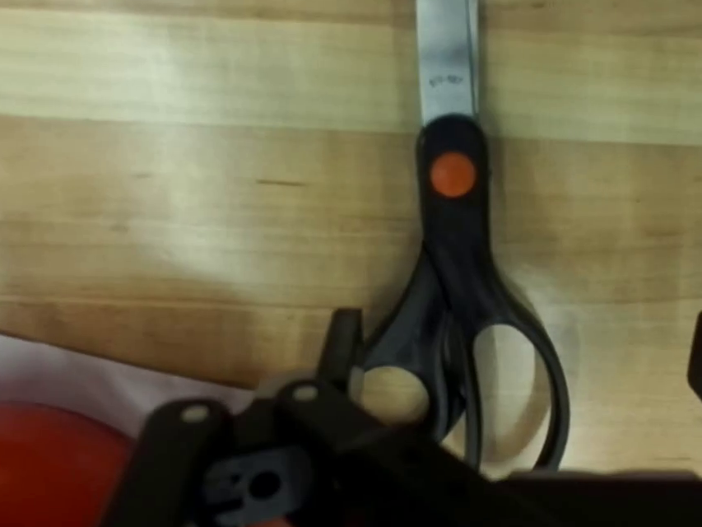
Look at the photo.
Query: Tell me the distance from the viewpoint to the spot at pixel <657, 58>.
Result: Its depth is about 14.6 cm.
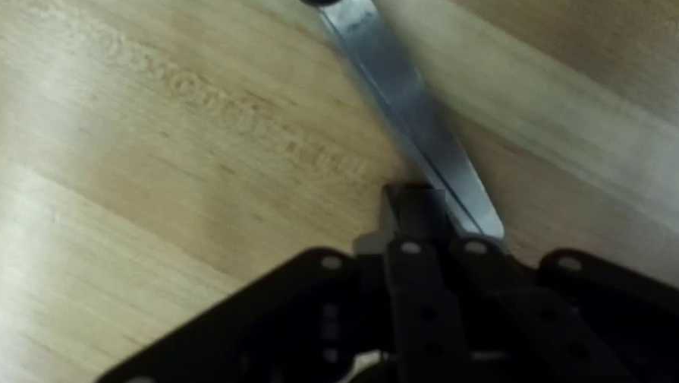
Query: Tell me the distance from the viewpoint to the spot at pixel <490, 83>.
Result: Its depth is about 16.6 cm.
